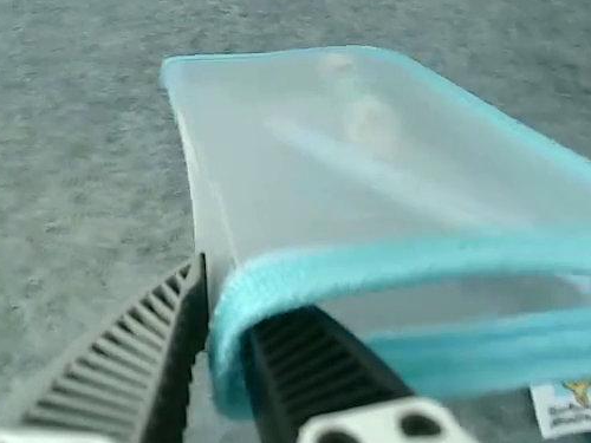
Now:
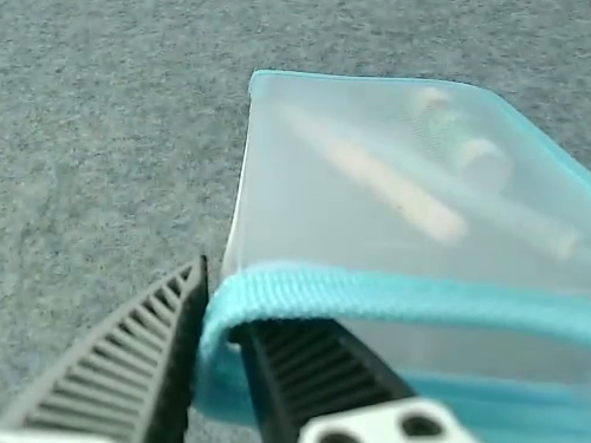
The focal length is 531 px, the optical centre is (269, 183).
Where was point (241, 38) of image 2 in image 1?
[109, 28]
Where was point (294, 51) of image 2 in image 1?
[164, 39]
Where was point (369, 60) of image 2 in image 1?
[238, 43]
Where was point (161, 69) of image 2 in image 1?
[24, 67]
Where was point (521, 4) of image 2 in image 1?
out of view
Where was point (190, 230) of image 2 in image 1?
[65, 233]
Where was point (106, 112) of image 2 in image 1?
out of view
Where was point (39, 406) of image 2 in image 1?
on the gripper
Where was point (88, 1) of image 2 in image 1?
out of view
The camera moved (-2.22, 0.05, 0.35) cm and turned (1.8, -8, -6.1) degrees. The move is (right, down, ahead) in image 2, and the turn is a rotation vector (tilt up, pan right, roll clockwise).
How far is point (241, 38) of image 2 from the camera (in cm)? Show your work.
In image 1: (109, 28)
Lens distortion: small
With the camera's turn undone = (109, 28) rotated by (-1.8, 8, 6.1) degrees = (204, 39)
Shift in x = 204 − 241 = -37 px
Pixels from centre = 204 − 269 = -65 px
Depth = (focal length × move right − pixels from centre × move ahead) ÷ shift = (531 × (-2.22) − (-65) × 0.35) ÷ (-37) = (-1178.82 − (-22.75)) ÷ (-37) = -1156.07 ÷ (-37) = 31.2 cm
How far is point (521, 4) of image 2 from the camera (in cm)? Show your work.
In image 1: out of view, so can't triangulate
Estimated depth ≈ 31.5 cm
